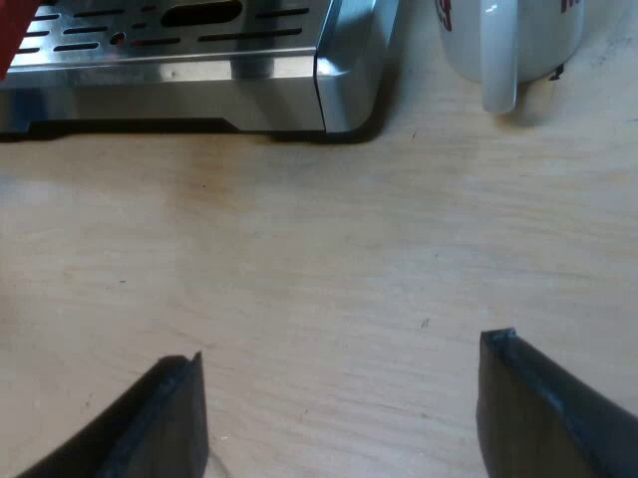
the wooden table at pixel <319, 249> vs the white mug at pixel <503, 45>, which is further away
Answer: The wooden table is deeper.
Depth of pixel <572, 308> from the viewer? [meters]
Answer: Its depth is about 0.278 m.
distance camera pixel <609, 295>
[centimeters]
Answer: Somewhere near 27.6 cm.
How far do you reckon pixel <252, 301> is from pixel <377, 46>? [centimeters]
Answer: Roughly 16.0 cm in a straight line.
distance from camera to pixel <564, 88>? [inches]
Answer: It's 13.4 in away.
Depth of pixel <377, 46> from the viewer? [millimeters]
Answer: Approximately 347 mm.
